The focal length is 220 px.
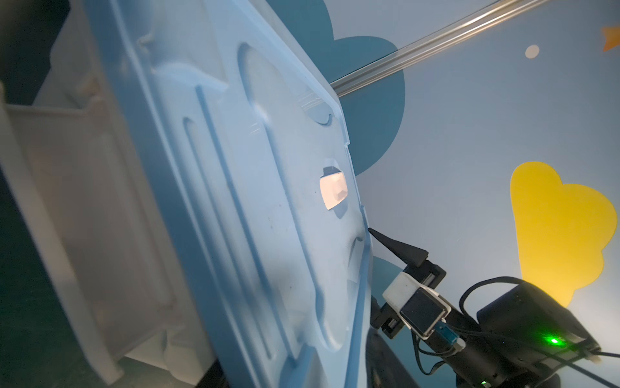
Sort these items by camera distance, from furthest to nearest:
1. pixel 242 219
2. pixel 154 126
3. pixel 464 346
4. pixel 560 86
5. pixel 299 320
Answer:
pixel 560 86 > pixel 464 346 > pixel 299 320 > pixel 242 219 > pixel 154 126

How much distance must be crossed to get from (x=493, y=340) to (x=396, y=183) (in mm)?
456

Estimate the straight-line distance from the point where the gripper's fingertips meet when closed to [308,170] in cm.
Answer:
10.3

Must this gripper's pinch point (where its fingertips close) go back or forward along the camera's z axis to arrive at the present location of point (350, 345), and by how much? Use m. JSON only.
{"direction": "forward", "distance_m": 0.069}

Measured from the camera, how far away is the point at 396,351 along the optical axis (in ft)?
1.436

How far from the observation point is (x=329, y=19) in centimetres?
43.3

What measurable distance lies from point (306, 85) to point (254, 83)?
3.84 inches

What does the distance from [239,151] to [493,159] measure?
0.671 metres

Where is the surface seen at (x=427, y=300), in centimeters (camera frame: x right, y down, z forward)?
(11.0, 7.3, 19.4)

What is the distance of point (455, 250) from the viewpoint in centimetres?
58.5

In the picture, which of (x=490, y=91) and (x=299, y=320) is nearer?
(x=299, y=320)

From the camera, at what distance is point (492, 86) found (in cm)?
52.7

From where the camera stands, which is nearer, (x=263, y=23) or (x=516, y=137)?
(x=263, y=23)

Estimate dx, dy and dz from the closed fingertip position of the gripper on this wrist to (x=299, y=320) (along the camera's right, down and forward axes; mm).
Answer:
(-2, -1, 13)

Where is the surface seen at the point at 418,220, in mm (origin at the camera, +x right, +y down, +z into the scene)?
(324, 23, 619)

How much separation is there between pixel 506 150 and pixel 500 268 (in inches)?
10.69

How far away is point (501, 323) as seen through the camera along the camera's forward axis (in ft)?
0.776

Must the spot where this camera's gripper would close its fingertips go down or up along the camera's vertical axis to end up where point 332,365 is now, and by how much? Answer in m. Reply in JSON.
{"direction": "down", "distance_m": 0.033}

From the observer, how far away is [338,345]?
142 mm

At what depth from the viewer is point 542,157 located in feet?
1.631

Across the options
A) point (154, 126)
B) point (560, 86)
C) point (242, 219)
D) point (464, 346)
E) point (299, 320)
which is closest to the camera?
point (154, 126)

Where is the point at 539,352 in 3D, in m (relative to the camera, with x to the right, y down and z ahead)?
(0.228, 0.126, 0.209)

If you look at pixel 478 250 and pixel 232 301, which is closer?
pixel 232 301

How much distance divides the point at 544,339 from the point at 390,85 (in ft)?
2.014

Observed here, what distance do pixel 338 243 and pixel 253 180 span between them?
5.18 inches

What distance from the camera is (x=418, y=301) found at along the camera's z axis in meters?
0.198

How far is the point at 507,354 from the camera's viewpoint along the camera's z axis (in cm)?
22.7
